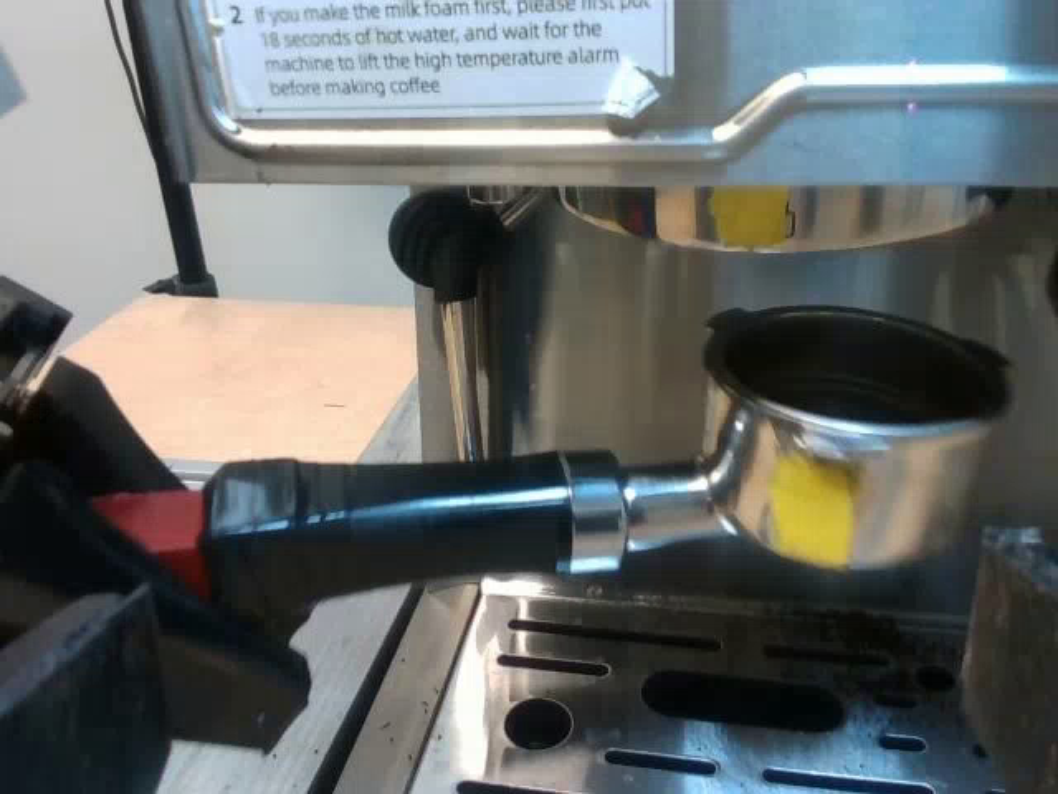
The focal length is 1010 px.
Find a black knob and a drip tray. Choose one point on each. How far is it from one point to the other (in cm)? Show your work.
Black knob: pixel (438, 239), depth ≈ 27.5 cm
Drip tray: pixel (695, 695), depth ≈ 29.5 cm
Difference across the image ≈ 14.9 cm
Depth difference = 29.5 − 27.5 = 2.0 cm
Distance = √(difference across the image² + depth difference²) = √(14.9² + 2.0²) = 15.0 cm
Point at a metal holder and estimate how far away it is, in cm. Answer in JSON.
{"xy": [853, 455], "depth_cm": 18.9}
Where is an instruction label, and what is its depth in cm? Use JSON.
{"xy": [430, 50], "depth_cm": 14.9}
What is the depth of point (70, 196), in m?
1.04
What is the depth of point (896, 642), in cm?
30.8
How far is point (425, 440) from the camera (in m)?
0.32
